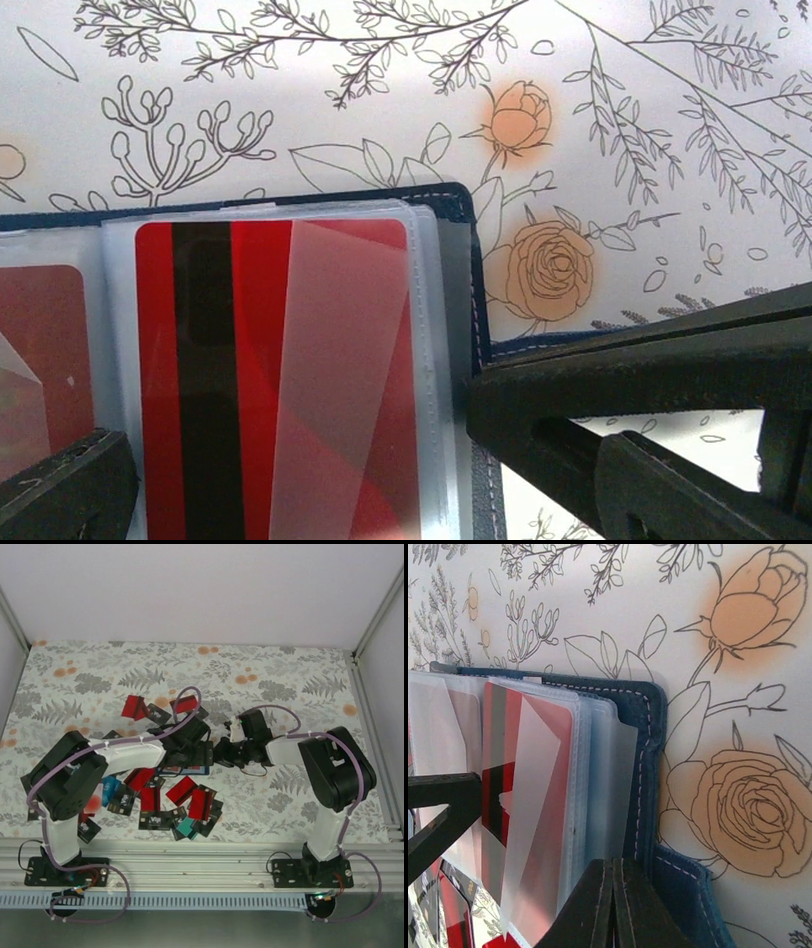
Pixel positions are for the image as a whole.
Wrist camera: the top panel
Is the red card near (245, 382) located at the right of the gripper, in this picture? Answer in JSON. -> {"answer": false}
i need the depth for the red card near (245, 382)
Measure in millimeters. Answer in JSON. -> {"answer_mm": 99}
